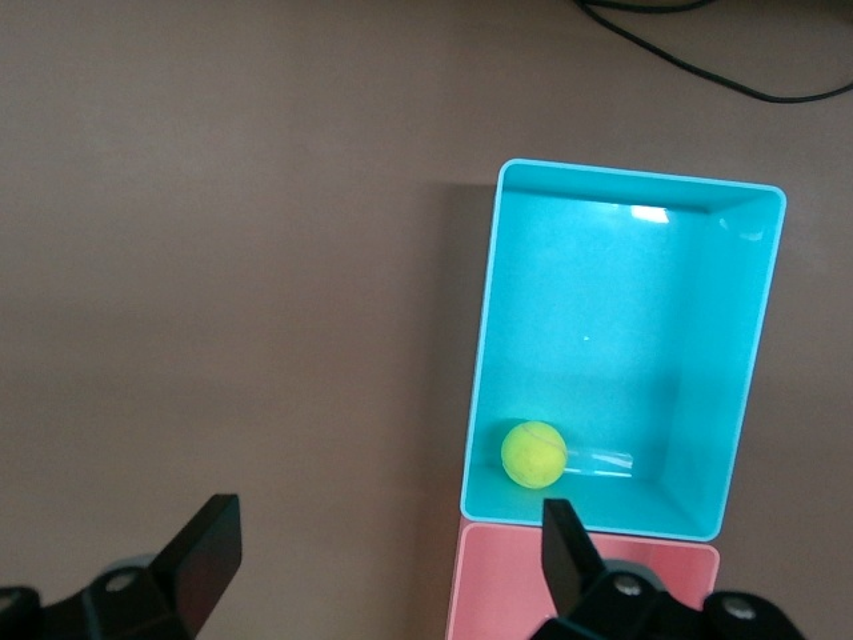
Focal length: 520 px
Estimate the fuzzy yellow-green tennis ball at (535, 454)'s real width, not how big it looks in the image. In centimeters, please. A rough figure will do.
Best guess: 7 cm.
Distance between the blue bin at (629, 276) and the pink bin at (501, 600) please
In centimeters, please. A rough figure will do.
About 39 cm apart.
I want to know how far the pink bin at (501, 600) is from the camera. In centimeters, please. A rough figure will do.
Depth: 59 cm.
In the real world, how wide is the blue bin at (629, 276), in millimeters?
Best guess: 249 mm.
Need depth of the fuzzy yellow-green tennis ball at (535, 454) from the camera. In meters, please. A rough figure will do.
It's 0.51 m away.
